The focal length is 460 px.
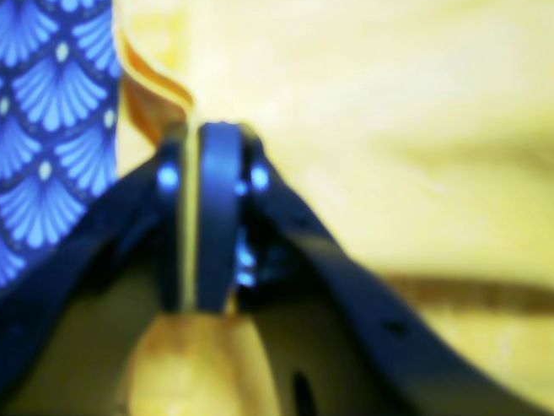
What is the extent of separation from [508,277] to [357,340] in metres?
0.085

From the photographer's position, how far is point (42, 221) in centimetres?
14.4

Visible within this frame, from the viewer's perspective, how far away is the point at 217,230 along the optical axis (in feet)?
0.309

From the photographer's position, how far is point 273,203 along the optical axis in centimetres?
9.0

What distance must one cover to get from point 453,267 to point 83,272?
0.099 metres

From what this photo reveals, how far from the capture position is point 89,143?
0.469 feet

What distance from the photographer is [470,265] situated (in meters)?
0.131

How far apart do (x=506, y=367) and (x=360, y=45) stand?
97mm

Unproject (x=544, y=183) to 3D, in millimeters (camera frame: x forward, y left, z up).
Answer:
(132, -68, 7)

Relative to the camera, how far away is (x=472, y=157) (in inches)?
5.14

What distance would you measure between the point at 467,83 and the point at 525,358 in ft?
0.253

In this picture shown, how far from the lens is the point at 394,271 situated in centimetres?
13.0

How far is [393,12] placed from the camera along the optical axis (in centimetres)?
13.1

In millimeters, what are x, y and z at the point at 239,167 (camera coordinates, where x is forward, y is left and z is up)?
(95, 8, 8)

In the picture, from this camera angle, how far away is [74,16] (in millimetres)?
139

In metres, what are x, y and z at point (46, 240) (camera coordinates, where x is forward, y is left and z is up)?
(0.145, 0.078, -0.011)

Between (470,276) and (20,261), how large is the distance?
0.452 ft

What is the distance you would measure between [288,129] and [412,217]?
41 mm
